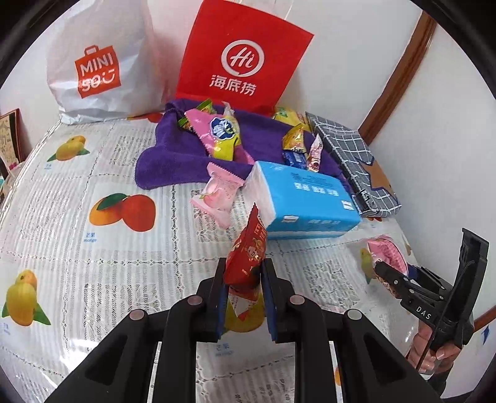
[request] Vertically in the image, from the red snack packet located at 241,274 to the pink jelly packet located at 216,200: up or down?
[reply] up
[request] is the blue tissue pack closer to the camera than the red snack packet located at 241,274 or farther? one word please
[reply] farther
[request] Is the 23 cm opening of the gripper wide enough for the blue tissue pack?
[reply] Yep.
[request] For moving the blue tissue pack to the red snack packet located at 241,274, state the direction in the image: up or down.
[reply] down
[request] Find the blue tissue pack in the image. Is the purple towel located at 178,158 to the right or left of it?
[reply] left
